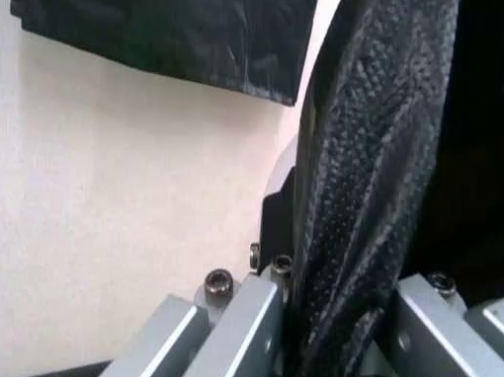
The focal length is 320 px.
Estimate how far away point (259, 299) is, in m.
0.082
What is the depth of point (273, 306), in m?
0.084
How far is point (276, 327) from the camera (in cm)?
8.7
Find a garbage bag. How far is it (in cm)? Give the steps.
Pixel: (219, 17)
Edge pixels: (22, 26), (310, 26)
Size in pixels = 310 - 22 = 288 px
Physical size: about 29.6 cm
Distance from the camera = focal length * physical size / size in pixels = 320 * 29.6 / 288 = 32.9 cm
